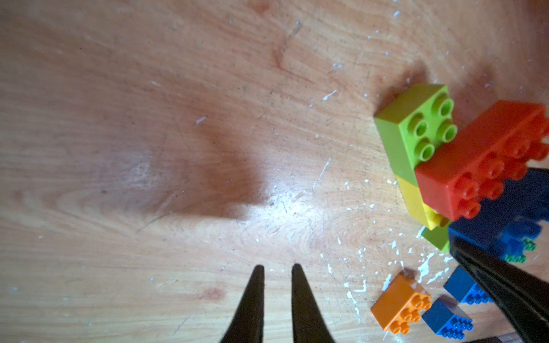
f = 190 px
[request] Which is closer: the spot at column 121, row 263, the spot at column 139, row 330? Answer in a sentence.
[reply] When the spot at column 121, row 263 and the spot at column 139, row 330 are compared by distance to the camera, the closer is the spot at column 121, row 263.
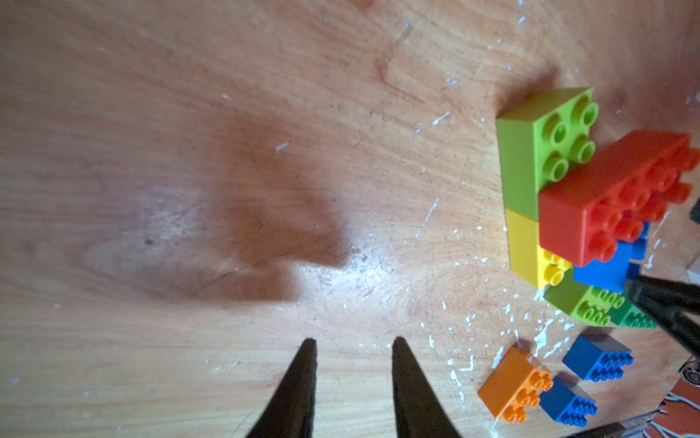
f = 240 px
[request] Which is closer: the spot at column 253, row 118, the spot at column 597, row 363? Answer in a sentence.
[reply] When the spot at column 253, row 118 and the spot at column 597, row 363 are compared by distance to the camera, the closer is the spot at column 253, row 118.
